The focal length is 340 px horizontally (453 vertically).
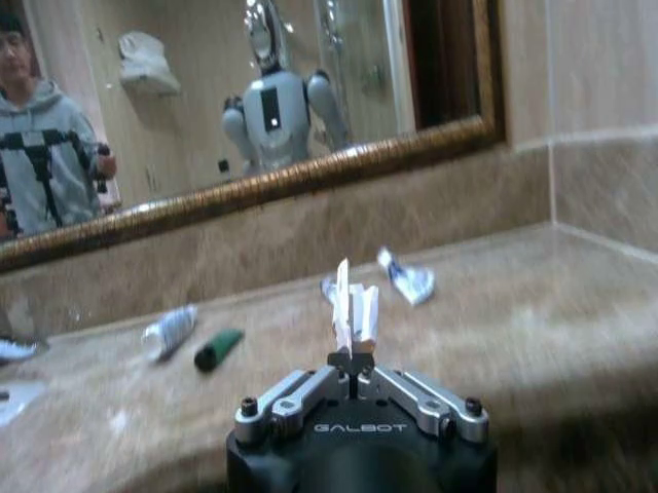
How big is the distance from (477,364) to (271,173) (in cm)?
45.5

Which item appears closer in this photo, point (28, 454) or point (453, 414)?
point (453, 414)

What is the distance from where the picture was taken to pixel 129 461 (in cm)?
32.5

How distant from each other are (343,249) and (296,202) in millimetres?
118

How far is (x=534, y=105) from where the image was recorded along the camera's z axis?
629 millimetres

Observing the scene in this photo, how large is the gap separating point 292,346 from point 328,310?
0.099 metres

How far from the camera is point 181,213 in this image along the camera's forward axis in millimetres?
678

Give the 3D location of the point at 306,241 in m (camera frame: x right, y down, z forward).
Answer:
(-0.049, -0.019, 0.680)

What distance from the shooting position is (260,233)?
2.241ft

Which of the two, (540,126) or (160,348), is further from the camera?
(540,126)

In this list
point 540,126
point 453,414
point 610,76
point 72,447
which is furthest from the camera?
point 540,126

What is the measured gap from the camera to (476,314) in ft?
1.373

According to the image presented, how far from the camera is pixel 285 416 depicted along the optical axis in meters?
0.131

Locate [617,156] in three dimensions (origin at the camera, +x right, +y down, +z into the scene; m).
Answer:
(0.411, -0.105, 0.475)

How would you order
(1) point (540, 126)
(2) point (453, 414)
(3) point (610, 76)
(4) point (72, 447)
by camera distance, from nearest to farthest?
(2) point (453, 414)
(4) point (72, 447)
(3) point (610, 76)
(1) point (540, 126)

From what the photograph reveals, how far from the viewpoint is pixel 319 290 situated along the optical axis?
24.82 inches

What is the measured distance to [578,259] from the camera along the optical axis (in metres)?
0.487

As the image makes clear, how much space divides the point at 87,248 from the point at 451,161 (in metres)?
0.764

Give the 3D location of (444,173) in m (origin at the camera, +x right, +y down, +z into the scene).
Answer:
(0.219, -0.118, 0.644)

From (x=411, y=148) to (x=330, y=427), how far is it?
1.824 ft

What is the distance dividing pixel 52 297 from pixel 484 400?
86.8 cm

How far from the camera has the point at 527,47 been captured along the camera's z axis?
616 millimetres

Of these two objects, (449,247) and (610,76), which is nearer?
(610,76)
